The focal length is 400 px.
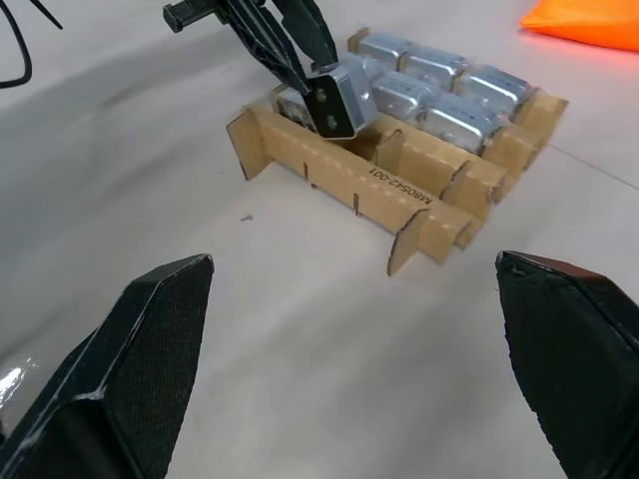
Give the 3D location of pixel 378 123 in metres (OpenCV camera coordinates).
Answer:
(0.043, -0.079, 0.268)

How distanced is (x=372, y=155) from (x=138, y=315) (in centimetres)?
22.4

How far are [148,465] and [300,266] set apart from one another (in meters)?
0.188

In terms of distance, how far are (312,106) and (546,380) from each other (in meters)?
0.214

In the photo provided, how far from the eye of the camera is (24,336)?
240 millimetres

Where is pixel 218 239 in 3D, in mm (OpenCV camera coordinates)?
(-66, 0, 268)

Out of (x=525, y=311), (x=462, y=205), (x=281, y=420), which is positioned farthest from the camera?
(x=462, y=205)

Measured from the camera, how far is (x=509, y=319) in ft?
0.300

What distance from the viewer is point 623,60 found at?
1.133 feet

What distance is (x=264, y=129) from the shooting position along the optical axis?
27.9cm

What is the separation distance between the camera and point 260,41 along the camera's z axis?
0.761 ft

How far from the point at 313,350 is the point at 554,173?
0.210 meters

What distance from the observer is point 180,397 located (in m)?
0.077

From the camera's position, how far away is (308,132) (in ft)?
0.882

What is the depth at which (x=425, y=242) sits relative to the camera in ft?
0.766

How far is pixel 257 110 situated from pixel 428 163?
0.126 m

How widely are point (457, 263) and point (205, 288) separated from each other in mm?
184

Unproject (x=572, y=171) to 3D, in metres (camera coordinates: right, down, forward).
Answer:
(0.181, -0.048, 0.276)

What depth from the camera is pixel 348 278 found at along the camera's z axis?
24.3 centimetres

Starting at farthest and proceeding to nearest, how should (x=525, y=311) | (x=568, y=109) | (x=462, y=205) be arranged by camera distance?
1. (x=568, y=109)
2. (x=462, y=205)
3. (x=525, y=311)

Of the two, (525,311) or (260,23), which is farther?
(260,23)

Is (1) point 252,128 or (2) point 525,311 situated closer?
(2) point 525,311
